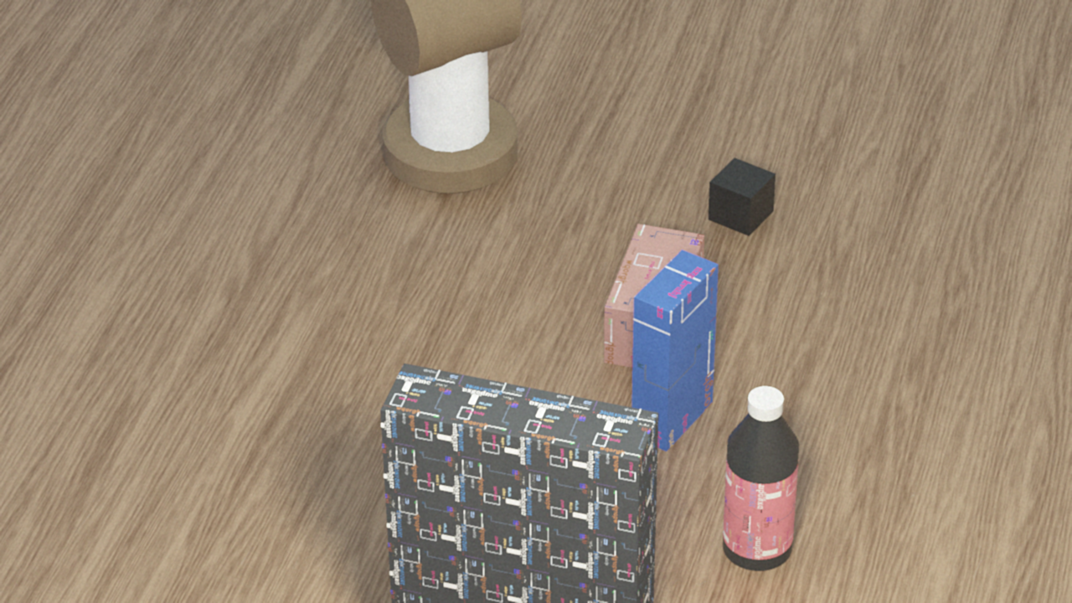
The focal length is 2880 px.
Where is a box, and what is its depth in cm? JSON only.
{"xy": [675, 344], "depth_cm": 261.5}
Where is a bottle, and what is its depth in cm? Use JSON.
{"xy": [760, 485], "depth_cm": 250.2}
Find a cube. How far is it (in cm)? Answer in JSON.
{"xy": [741, 196], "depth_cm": 290.8}
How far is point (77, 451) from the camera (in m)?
2.70
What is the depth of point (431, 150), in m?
2.99
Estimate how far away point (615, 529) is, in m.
2.28
